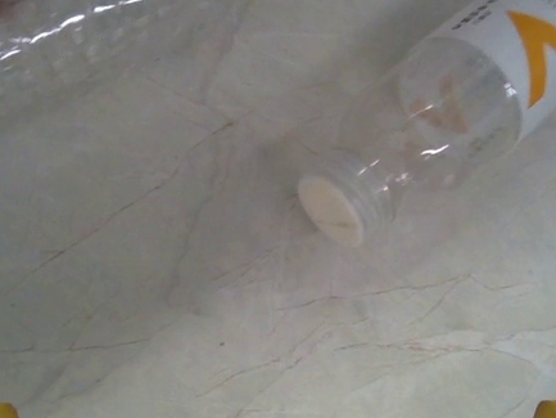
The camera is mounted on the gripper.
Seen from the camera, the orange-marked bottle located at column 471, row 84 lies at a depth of 8.6 inches.
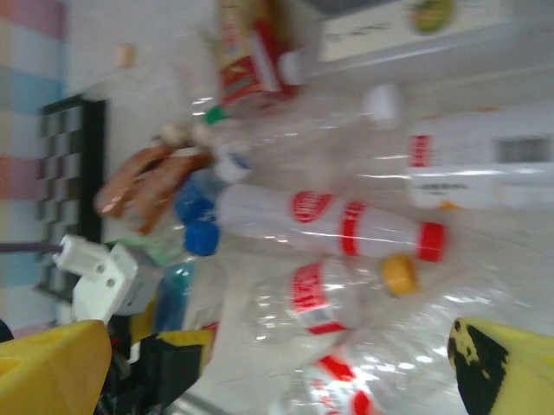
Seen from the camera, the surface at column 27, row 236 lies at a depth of 27.1 inches.
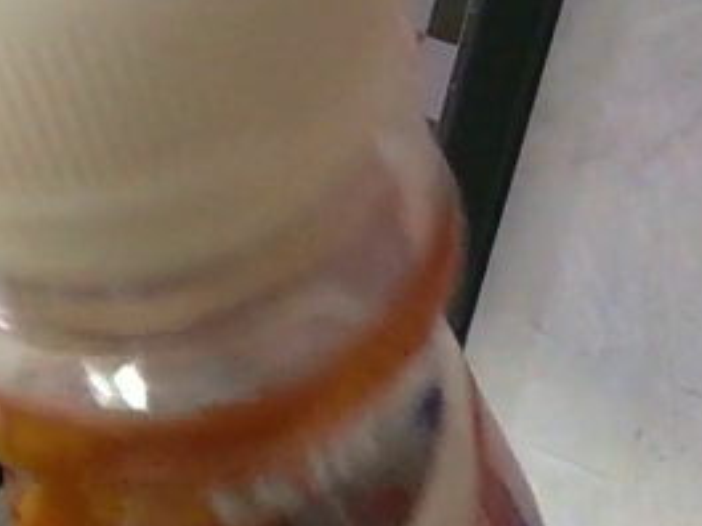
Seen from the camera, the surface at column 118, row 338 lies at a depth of 2.8 inches.
